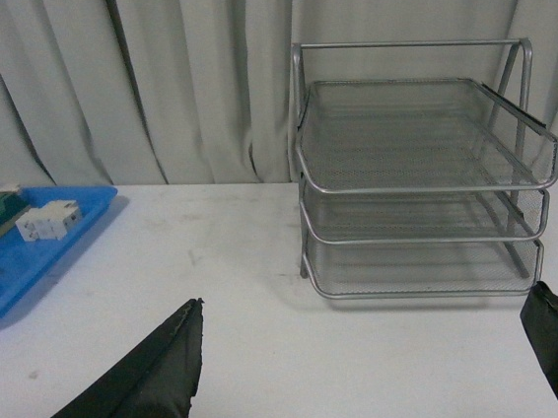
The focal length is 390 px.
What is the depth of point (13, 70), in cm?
59.5
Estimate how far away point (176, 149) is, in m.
0.670
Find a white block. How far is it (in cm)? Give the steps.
Location: (47, 219)
Edges: (48, 202), (49, 239)
Size in the image = √((49 − 48)² + (239 − 202)²) = 37 px
Actual size ≈ 5.7 cm
Distance = focal length × actual size / size in the image = 390 × 5.7 / 37 = 60.1 cm
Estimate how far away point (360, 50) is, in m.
0.583
